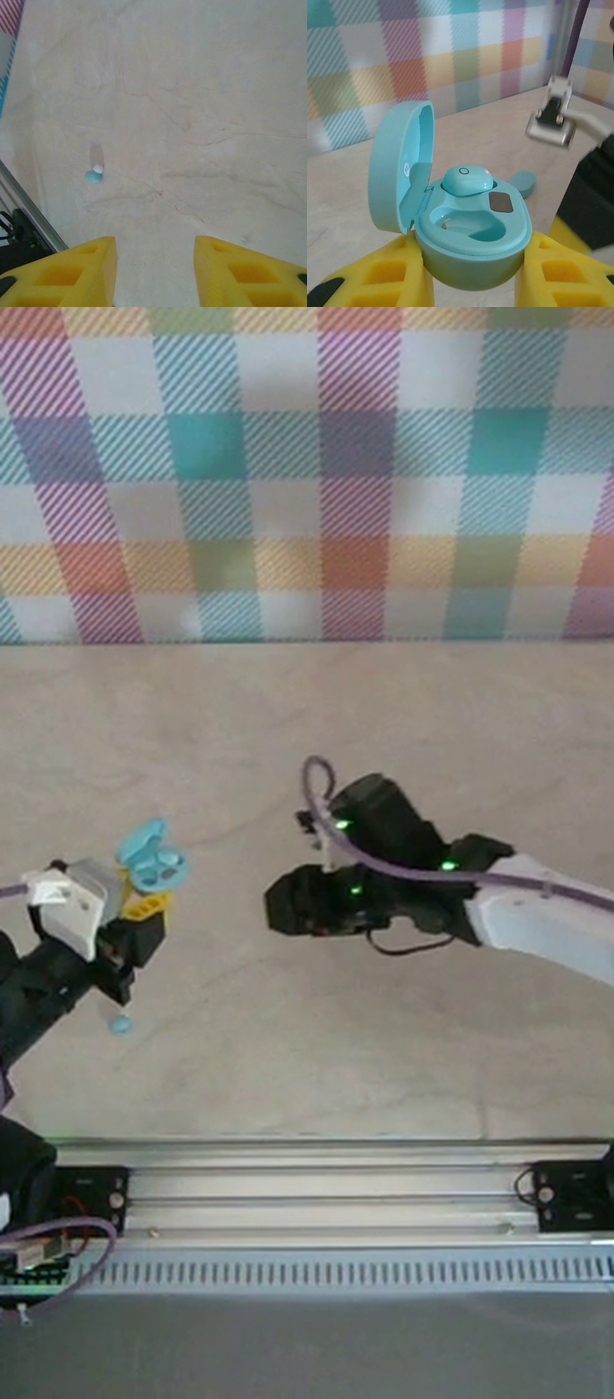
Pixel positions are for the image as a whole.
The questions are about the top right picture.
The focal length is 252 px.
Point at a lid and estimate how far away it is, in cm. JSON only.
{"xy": [396, 165], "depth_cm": 6.1}
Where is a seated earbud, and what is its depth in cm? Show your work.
Location: (467, 180)
Endpoints: (442, 181), (493, 181)
Size in the image = 493 - 442 = 51 px
True size ≈ 2.1 cm
Depth = focal length × true size / size in the image = 252 × 2.1 / 51 = 10.4 cm
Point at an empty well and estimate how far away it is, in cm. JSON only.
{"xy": [462, 225], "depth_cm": 8.6}
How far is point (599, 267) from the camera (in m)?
0.064
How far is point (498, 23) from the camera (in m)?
0.715
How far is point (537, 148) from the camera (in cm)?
58.1
